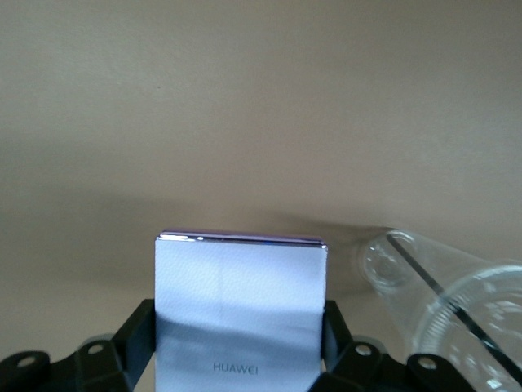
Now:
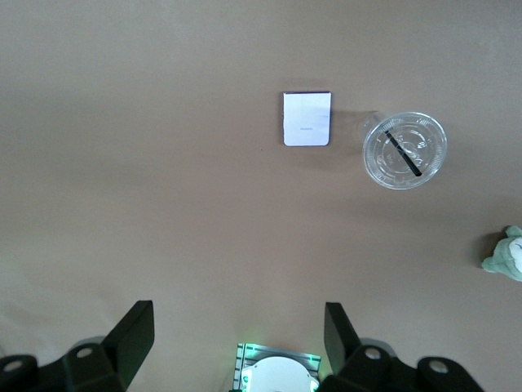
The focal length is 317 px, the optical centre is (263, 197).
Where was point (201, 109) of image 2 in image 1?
[88, 199]
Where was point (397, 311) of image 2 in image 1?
out of view
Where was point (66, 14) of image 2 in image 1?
out of view
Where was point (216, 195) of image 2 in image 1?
hidden
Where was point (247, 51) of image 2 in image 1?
[180, 110]
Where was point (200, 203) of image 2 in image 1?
hidden
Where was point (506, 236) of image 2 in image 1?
out of view
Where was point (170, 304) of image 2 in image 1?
out of view
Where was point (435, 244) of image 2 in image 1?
out of view
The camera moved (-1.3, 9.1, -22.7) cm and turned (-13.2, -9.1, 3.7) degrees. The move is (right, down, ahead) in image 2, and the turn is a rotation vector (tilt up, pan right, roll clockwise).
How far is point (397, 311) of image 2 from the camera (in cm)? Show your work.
Same point in image 1: out of view, so can't triangulate
Depth by eye ≈ 65.7 cm
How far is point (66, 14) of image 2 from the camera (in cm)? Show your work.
Same point in image 1: out of view, so can't triangulate
Depth by eye ≈ 49.8 cm
